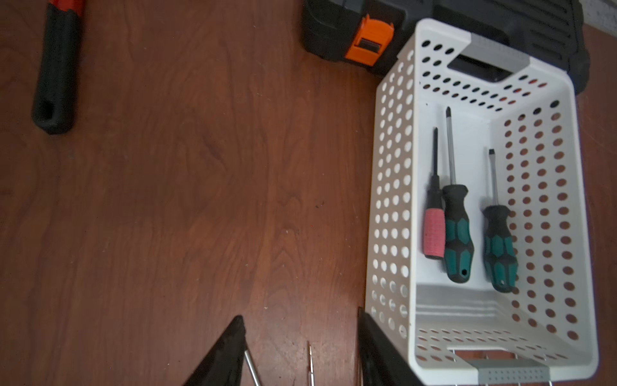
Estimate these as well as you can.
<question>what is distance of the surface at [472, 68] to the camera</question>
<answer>The camera is 25.8 cm from the surface at [472, 68].</answer>
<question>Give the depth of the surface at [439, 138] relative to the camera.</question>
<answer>29.3 cm from the camera.</answer>
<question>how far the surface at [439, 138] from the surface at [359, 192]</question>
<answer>Close to 14.1 cm.</answer>
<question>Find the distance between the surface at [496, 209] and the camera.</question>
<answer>The surface at [496, 209] sits about 27.5 cm away.</answer>
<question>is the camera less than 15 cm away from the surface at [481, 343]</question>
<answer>No.</answer>
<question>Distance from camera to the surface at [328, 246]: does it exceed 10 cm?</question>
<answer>Yes.</answer>
